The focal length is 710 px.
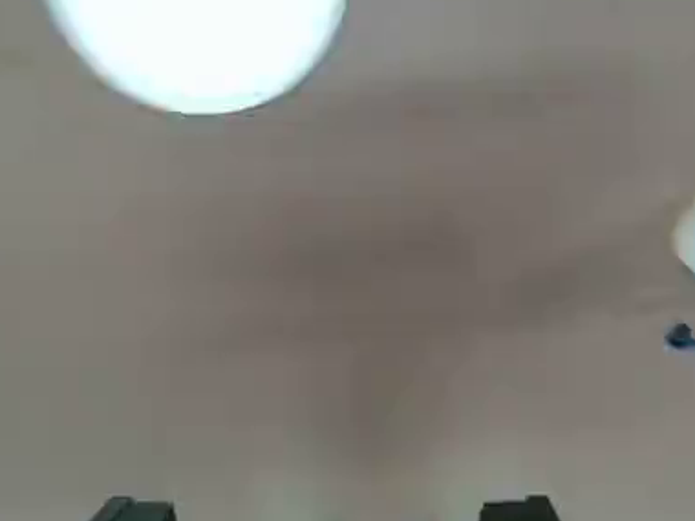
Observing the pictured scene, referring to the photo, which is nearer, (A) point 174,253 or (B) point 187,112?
(B) point 187,112

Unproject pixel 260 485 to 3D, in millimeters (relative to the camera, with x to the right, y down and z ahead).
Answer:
(-80, 207, 646)

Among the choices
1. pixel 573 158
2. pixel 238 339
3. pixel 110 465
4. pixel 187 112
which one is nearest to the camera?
pixel 187 112

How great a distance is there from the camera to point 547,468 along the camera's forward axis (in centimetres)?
64.6

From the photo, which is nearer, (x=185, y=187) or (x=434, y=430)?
(x=185, y=187)

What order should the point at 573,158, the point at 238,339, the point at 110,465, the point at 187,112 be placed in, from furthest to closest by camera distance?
the point at 110,465 > the point at 238,339 > the point at 573,158 > the point at 187,112

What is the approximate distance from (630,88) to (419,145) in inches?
6.25

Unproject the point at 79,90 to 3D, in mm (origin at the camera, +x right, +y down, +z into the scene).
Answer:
(-187, -119, 507)

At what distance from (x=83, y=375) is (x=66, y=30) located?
275 millimetres

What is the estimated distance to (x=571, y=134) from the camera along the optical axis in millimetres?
524

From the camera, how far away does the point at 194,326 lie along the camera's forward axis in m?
0.581

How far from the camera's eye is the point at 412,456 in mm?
637

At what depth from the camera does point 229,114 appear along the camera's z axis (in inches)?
20.28

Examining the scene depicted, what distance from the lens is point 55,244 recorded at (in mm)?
551

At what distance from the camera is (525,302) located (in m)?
0.578

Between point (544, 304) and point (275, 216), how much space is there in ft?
0.758

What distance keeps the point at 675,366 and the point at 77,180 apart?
0.516 metres

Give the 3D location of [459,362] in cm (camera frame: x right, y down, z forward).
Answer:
(9.6, 8.8, 59.9)

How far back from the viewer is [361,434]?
2.055 feet

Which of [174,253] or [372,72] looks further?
[174,253]

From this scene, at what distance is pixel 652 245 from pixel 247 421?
0.371 meters

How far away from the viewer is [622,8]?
49.0 cm

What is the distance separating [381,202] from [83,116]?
22.3 centimetres
